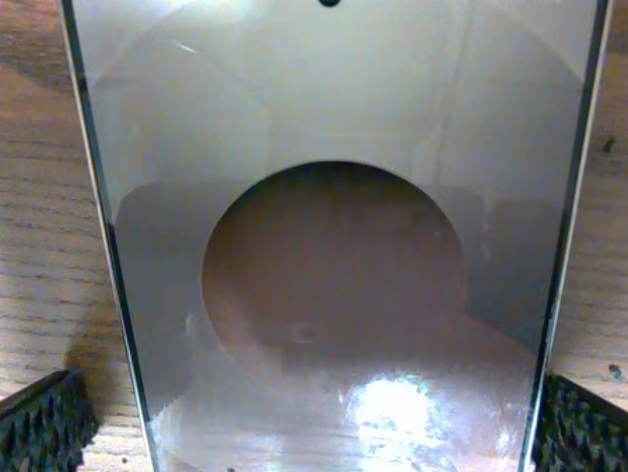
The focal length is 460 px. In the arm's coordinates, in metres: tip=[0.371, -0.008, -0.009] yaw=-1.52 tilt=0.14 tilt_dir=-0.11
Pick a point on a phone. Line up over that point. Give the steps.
Phone: pixel (336, 128)
Spot straight below the gripper: (314, 399)
Offset right in the image ≈ 0.003 m
Offset up in the image ≈ 0.056 m
Image right, in the arm's axes = (cos(yaw), sin(yaw)) = (cos(-1.52), sin(-1.52)) = (0.051, -0.999)
Image up, in the arm's axes = (-sin(yaw), cos(yaw)) = (0.999, 0.051)
Move = offset right × image right + offset up × image up = 0.003 × (0.051, -0.999) + 0.056 × (0.999, 0.051) = (0.056, 0.000) m
Goal = tip + move = (0.371, -0.008) + (0.056, 0.000) = (0.427, -0.008) m
Length of the move = √(0.056² + 0.000²) = 0.056 m
Lined up to begin with (within 0.02 m)? 0.056 ≥ 0.02, so no
